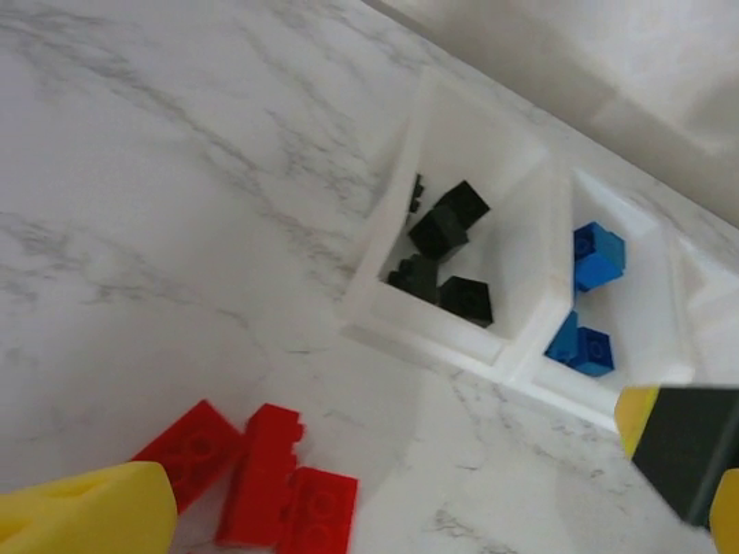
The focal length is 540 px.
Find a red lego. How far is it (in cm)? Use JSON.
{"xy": [199, 446], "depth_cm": 24.6}
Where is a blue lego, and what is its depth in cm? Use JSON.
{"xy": [562, 350], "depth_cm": 39.1}
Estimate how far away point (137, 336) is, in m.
0.269
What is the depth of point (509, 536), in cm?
34.0
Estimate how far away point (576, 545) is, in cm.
36.7
